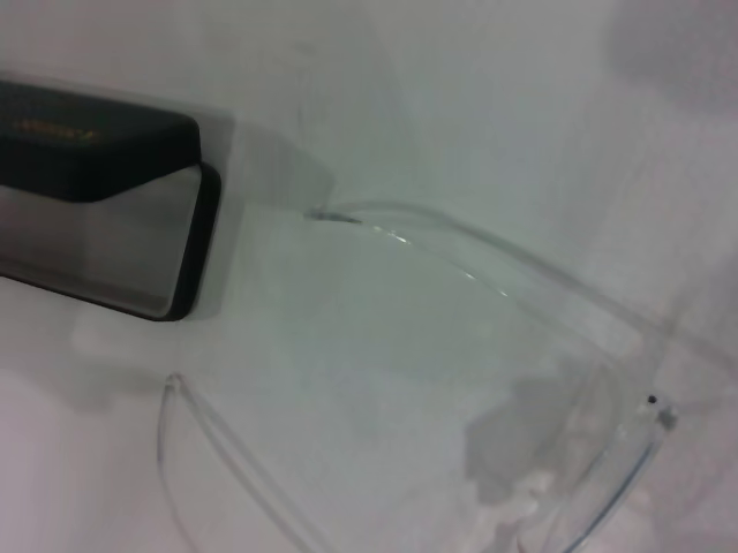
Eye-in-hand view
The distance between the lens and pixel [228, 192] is 11in.
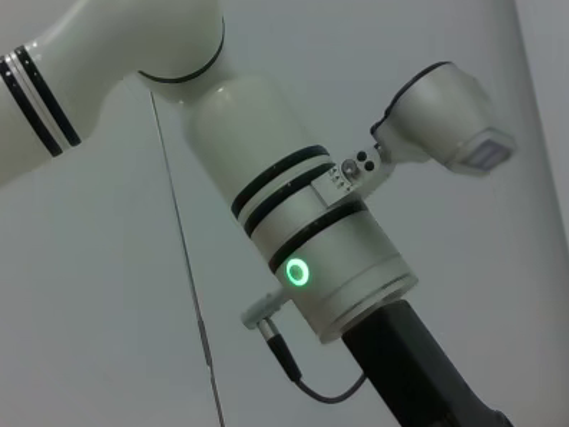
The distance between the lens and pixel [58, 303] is 31in.
